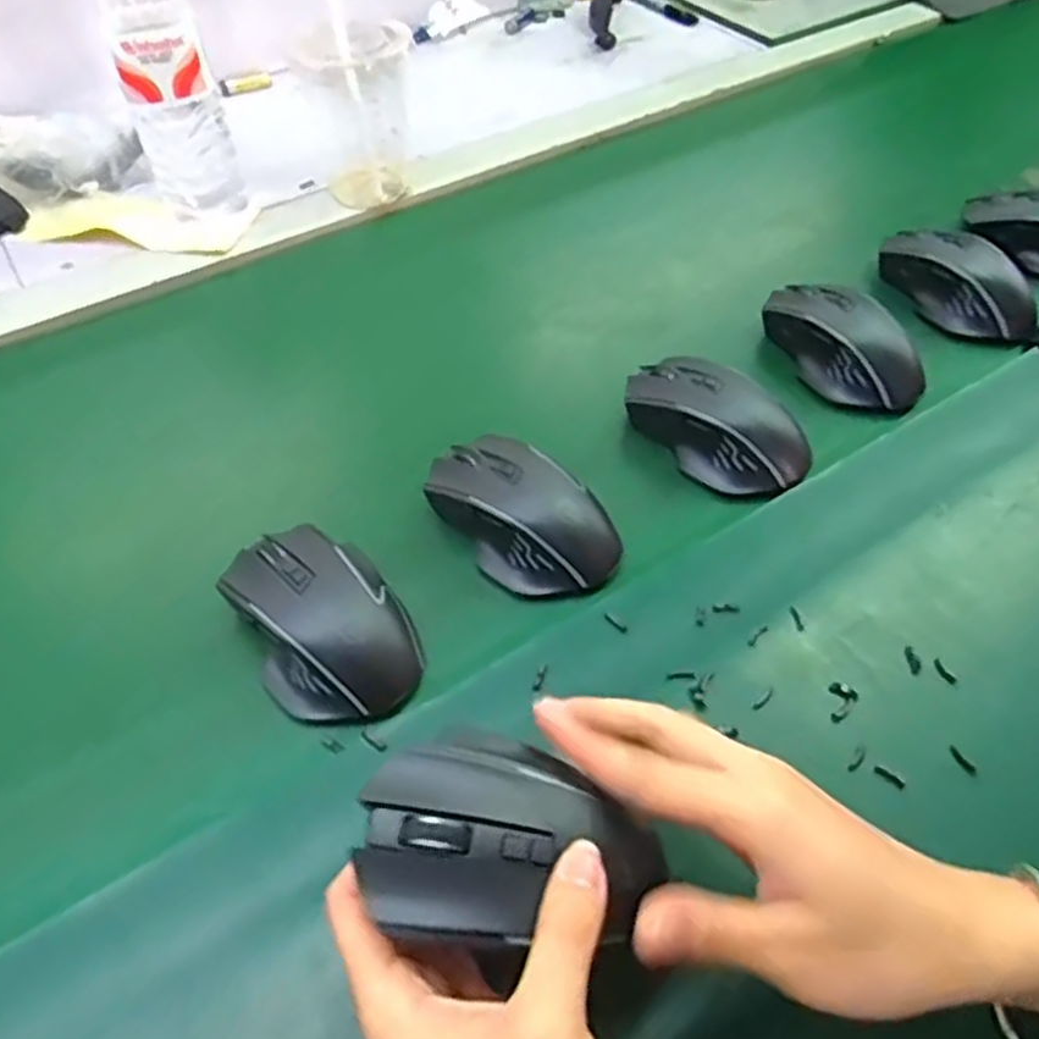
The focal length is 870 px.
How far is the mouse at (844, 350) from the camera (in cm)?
56.3
